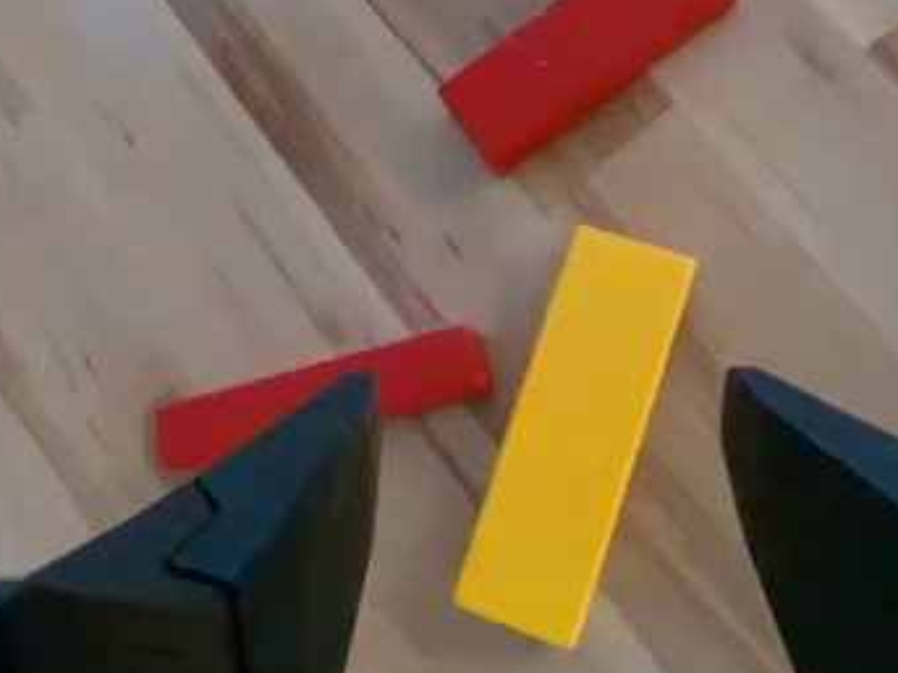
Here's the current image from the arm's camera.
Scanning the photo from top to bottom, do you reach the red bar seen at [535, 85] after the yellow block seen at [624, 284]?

no

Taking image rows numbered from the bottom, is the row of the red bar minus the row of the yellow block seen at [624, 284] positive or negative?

positive

